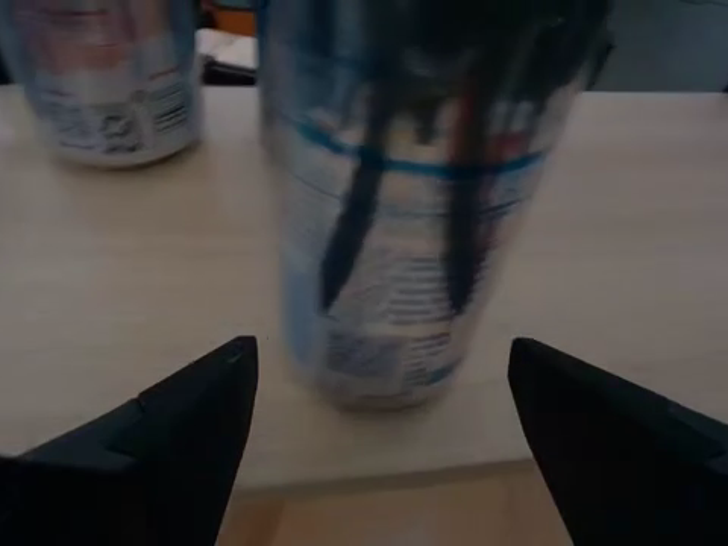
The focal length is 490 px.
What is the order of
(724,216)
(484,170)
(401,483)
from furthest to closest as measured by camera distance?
(724,216) → (401,483) → (484,170)

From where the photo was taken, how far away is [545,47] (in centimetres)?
6.4

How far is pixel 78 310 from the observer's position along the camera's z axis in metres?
0.141

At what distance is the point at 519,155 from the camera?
0.252 feet

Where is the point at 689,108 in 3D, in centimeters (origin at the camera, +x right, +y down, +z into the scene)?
(18.1, -9.2, 28.0)

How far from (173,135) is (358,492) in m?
0.135

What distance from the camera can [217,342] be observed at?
0.140 meters

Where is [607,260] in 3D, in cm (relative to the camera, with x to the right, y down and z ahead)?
(8.9, -0.5, 18.3)

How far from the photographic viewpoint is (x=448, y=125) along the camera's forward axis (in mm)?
69

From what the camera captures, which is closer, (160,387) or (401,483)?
(160,387)

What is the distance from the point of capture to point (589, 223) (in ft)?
0.645

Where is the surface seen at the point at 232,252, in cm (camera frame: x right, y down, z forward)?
(-4.5, -0.7, 16.5)

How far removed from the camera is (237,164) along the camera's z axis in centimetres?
19.8

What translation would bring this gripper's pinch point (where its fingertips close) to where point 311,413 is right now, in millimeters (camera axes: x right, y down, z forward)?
(-19, 17, 18)

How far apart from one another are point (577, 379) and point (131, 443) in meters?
0.069

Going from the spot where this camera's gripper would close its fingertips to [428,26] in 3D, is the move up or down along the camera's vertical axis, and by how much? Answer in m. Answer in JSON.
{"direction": "up", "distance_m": 0.050}

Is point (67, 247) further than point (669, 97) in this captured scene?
No

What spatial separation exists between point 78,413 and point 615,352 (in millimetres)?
153

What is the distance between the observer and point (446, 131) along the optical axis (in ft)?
0.229

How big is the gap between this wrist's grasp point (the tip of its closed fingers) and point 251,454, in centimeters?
4.2

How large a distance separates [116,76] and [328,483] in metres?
0.134

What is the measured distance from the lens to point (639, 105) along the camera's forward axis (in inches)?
10.85

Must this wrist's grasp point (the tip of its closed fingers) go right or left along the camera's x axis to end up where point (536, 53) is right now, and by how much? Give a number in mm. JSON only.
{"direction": "right", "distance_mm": 17}

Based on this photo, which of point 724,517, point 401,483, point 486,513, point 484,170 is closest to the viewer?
point 724,517

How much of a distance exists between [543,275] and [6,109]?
233mm

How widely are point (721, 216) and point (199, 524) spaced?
230 mm

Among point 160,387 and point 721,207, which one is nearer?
point 160,387
